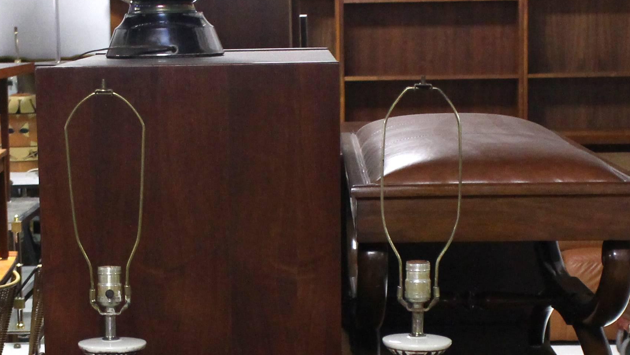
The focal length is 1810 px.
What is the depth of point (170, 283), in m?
2.917
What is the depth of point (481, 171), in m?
2.936
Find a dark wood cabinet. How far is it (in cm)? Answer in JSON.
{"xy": [200, 231], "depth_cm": 288.9}
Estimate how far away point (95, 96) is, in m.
2.830
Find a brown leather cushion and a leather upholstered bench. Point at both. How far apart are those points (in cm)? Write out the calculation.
Brown leather cushion: at (482, 153), depth ~ 298.7 cm
Leather upholstered bench: at (493, 212), depth ~ 293.1 cm
Offset across the image ~ 10.2 cm
Depth offset = 298.7 - 293.1 = 5.6 cm
Distance = sqrt(offset across the image**2 + depth offset**2) = sqrt(10.2**2 + 5.6**2) = 11.6 cm
